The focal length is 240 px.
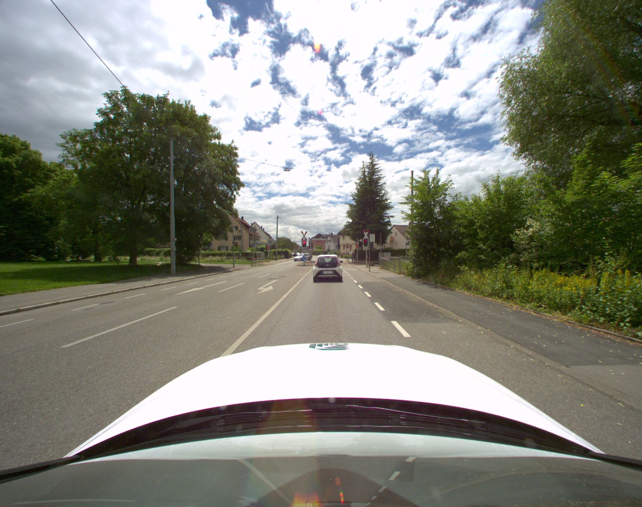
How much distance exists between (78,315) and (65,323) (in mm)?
935

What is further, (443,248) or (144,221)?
(144,221)

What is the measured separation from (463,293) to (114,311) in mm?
10875

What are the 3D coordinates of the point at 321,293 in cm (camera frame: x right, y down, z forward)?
(-15, 153, 898)

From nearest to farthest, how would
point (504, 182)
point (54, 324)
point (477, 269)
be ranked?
point (54, 324), point (504, 182), point (477, 269)

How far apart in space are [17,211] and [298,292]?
41.7 m

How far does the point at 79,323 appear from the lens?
5.60 meters

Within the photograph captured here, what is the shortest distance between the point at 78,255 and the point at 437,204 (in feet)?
182

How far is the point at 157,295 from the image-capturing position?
9.48m

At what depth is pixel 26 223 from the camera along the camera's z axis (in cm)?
2611

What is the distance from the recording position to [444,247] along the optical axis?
12815 millimetres

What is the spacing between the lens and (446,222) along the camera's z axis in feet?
41.8

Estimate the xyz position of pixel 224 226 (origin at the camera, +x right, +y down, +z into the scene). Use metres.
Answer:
(-10.08, -2.46, 23.89)

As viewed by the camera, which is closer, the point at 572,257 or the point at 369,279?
the point at 572,257

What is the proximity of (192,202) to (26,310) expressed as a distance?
1387cm

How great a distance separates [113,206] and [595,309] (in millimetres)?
23778

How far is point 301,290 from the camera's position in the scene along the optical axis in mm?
10166

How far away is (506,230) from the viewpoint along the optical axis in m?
8.29

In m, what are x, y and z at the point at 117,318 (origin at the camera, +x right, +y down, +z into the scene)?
(-5.14, 1.63, 5.94)

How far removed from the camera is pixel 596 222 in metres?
6.22

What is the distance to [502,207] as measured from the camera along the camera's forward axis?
8.04m

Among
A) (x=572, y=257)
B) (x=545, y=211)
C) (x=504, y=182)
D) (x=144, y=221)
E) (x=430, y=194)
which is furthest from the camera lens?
(x=144, y=221)

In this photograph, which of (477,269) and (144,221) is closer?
(477,269)
